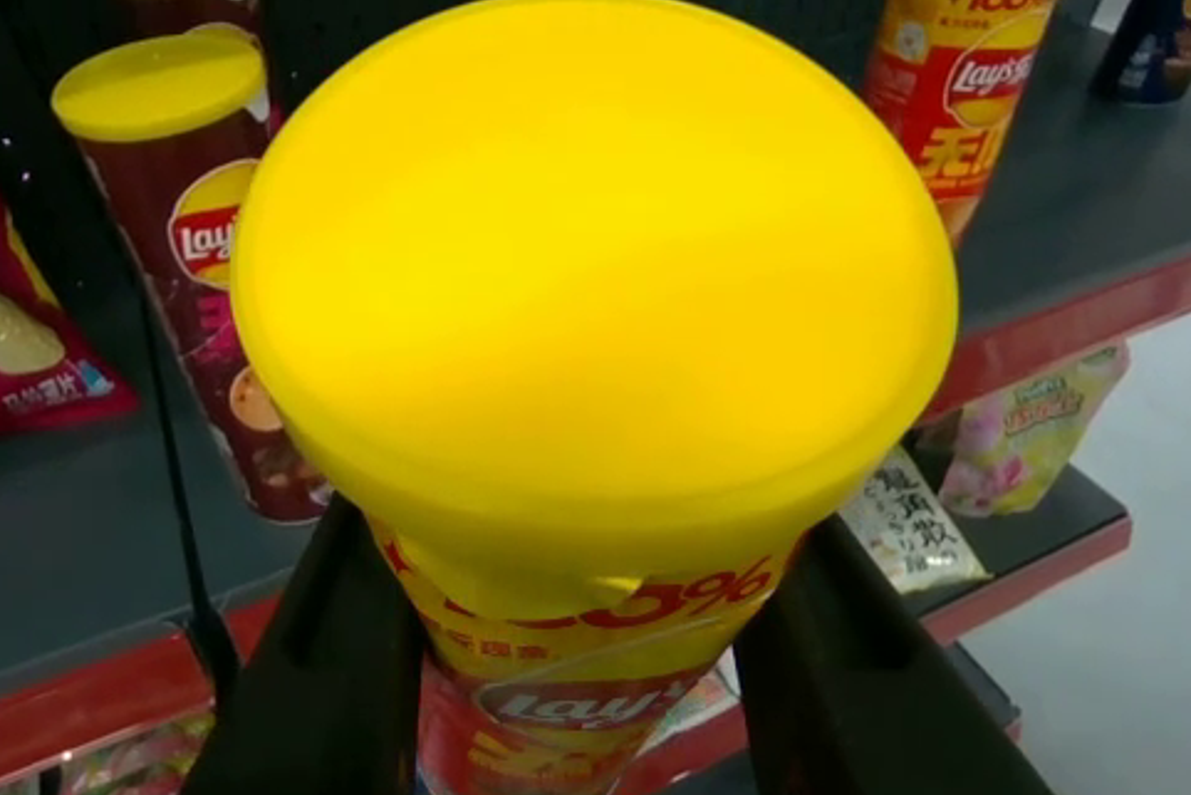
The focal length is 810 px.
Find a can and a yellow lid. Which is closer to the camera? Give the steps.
Can: pixel (949, 65), depth ≈ 35.0 cm
Yellow lid: pixel (169, 82), depth ≈ 26.2 cm
Comparison: 26.2 < 35.0
Closer: yellow lid
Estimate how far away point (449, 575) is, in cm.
6.8
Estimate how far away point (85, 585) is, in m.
0.370
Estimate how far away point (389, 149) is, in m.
0.068
